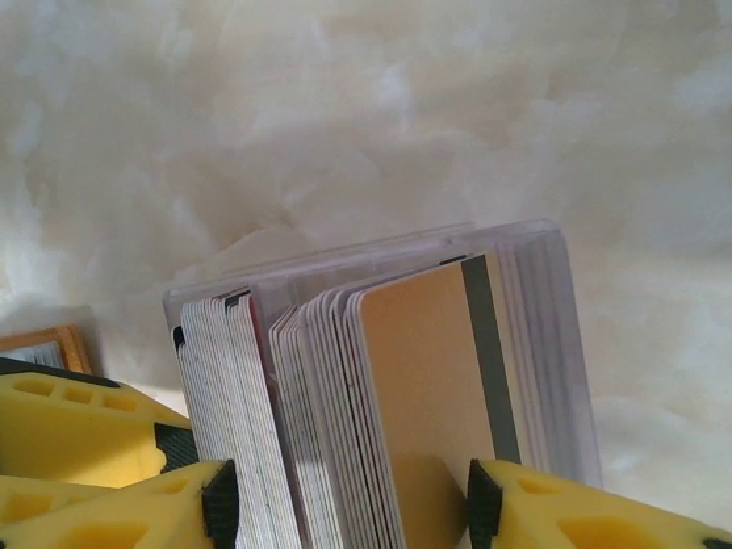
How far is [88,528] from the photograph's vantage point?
6.8cm

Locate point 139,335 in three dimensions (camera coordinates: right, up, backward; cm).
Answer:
(-8.9, -2.4, -19.9)

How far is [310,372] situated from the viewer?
0.317ft

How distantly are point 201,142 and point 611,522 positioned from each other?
0.162 m

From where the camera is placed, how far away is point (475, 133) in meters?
0.147

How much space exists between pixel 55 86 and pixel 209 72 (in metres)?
0.074

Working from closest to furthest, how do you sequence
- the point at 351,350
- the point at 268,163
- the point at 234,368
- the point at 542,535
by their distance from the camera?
the point at 542,535 < the point at 351,350 < the point at 234,368 < the point at 268,163

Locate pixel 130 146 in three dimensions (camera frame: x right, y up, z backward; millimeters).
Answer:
(-88, 48, -190)

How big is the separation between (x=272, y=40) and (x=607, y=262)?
12.1 cm

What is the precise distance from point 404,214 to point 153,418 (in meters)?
0.097

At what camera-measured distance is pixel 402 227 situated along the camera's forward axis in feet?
0.515

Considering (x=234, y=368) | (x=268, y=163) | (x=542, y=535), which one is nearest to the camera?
(x=542, y=535)

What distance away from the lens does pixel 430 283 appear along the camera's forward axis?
103mm

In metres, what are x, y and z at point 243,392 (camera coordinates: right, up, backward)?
(-0.027, -0.026, -0.112)

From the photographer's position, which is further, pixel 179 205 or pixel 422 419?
pixel 179 205

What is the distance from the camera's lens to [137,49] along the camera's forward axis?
0.184 m

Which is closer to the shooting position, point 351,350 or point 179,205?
point 351,350

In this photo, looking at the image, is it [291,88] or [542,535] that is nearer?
[542,535]

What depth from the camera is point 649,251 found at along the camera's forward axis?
135mm

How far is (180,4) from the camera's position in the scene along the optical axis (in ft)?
0.575

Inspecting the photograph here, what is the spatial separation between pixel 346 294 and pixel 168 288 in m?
0.121

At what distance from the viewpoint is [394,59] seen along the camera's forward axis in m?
0.152
